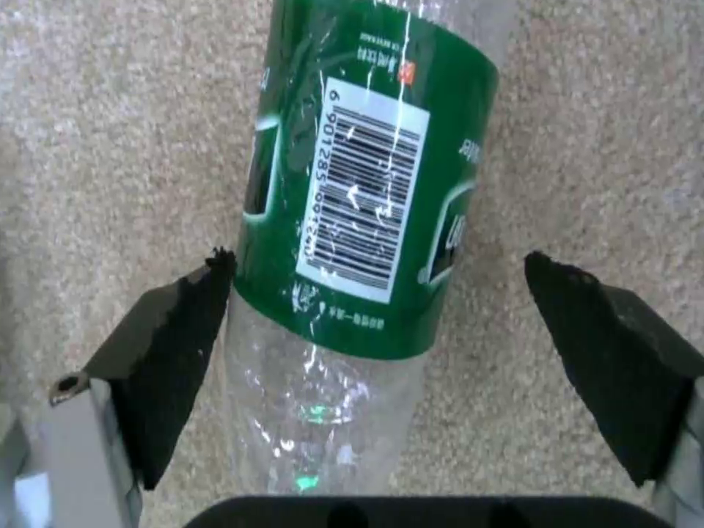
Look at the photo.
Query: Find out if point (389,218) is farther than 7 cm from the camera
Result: Yes
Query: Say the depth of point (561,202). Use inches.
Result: It's 5.3 in away.
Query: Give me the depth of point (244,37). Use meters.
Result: I'd estimate 0.133 m.
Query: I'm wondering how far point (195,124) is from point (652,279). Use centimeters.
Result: About 18.2 cm apart.
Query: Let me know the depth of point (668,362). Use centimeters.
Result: Estimated at 7.1 cm.
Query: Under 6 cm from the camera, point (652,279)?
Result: No
